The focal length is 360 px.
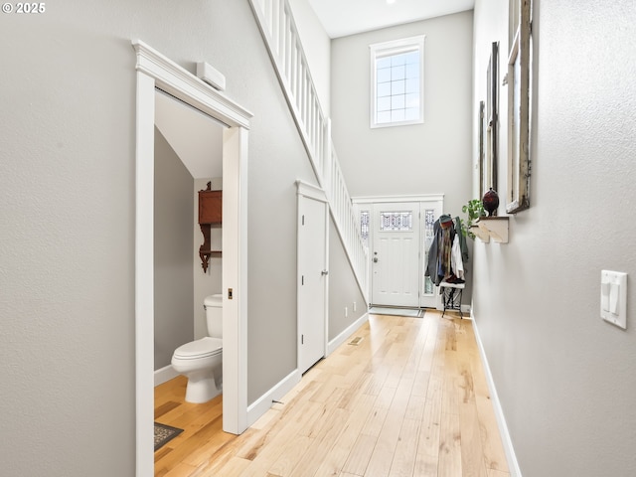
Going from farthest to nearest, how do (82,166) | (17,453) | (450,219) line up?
(450,219), (82,166), (17,453)

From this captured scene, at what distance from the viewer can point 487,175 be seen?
11.4 ft

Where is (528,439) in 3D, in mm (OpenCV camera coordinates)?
(957, 916, 1656)

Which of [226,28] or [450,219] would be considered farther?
[450,219]

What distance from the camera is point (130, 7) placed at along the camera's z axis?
5.08 ft

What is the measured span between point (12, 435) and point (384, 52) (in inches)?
299

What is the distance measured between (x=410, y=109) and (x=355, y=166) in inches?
57.6

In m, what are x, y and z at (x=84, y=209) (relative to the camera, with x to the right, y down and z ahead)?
(-0.86, -0.11, 1.35)

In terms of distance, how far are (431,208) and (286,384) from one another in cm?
458

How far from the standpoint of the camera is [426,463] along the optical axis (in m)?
2.10

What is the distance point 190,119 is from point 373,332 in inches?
141

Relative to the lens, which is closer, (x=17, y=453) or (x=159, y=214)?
(x=17, y=453)

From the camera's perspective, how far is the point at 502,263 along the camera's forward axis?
8.70 feet

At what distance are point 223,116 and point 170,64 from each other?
0.54 metres

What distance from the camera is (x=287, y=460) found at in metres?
2.12

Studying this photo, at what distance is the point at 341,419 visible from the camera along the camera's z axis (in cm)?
262

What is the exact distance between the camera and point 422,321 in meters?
5.72

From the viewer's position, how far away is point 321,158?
3.96 metres

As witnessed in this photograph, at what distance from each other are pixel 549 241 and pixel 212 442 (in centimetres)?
220

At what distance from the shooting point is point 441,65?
260 inches

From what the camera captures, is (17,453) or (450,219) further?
(450,219)

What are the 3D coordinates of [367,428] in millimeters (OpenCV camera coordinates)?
(338, 1308, 2500)

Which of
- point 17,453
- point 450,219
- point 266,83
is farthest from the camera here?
point 450,219
